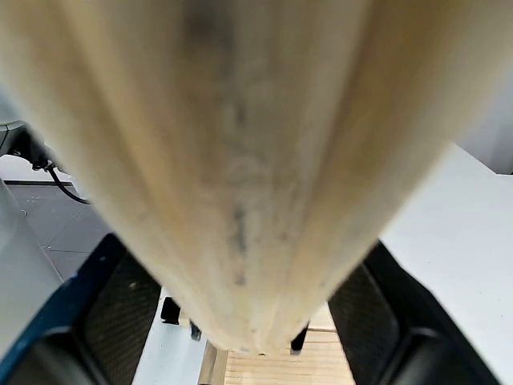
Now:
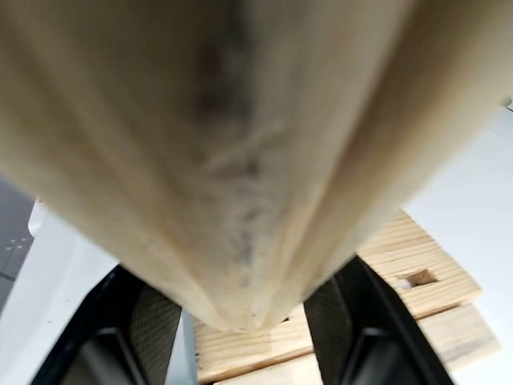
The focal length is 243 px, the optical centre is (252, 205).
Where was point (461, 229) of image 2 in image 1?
out of view
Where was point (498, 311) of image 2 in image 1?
out of view
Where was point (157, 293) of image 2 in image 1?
on the gripper
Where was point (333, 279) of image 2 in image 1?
on the gripper
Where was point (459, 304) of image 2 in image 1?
out of view
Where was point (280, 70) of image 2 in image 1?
out of view
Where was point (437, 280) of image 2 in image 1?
out of view
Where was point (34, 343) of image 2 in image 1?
out of view
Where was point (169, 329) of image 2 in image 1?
on the gripper
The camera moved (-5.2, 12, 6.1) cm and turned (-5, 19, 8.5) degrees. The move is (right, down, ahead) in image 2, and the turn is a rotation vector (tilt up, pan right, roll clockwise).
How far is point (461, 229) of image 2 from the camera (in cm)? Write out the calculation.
Match in image 1: out of view, so can't triangulate
Depth ≈ 30.1 cm
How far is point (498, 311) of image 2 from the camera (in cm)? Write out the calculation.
Match in image 1: out of view, so can't triangulate
Depth ≈ 22.4 cm
